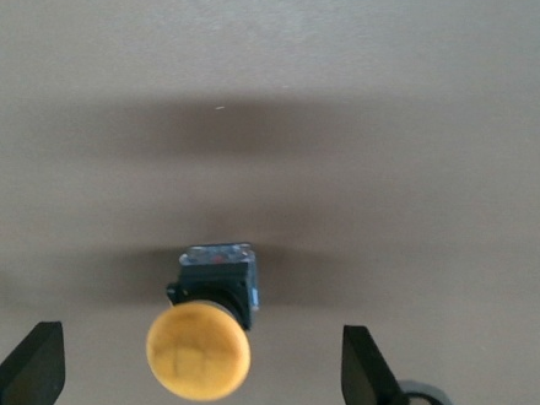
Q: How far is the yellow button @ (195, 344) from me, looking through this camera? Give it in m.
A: 0.172 m.
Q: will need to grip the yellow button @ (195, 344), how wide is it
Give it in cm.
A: 3.8 cm.
